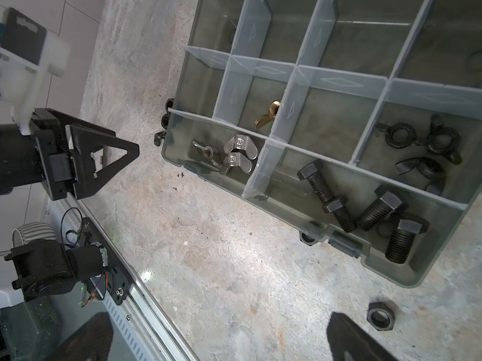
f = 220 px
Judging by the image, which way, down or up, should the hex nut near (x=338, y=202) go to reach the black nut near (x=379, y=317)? Down.
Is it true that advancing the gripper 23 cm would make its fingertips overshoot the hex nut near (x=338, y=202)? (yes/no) Yes.
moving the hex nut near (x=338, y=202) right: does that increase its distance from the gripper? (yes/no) Yes.
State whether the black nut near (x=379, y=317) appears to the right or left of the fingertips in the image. Right.
